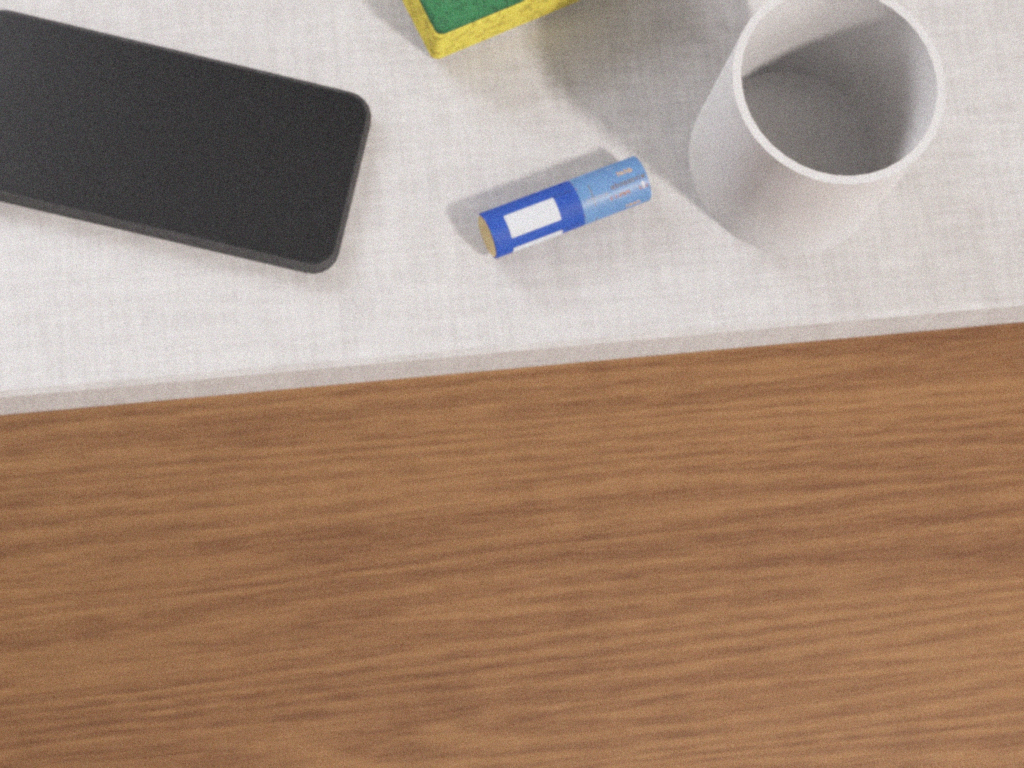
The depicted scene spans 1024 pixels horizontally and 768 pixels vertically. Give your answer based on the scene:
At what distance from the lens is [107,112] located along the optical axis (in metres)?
0.77

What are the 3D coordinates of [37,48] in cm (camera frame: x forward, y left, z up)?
(77.5, 17.9, 12.7)

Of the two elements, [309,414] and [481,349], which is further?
[309,414]

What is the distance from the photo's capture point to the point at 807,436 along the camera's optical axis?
173.8 centimetres

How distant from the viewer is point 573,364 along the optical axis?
1.73m

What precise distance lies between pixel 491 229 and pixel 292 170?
0.08 metres

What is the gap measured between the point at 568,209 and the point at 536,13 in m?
0.09

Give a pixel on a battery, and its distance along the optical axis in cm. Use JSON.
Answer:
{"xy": [564, 207], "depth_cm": 77.2}

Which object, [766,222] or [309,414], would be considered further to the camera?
[309,414]

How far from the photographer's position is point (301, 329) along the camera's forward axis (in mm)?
767

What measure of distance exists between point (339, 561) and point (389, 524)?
0.05 meters

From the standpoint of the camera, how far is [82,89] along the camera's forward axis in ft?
2.54

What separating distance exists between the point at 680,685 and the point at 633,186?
0.95m

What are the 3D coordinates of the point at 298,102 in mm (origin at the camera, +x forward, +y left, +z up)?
(781, 81, 107)

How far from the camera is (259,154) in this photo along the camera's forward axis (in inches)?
30.47

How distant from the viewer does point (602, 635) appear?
1.68 metres

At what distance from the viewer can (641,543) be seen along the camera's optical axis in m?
1.70
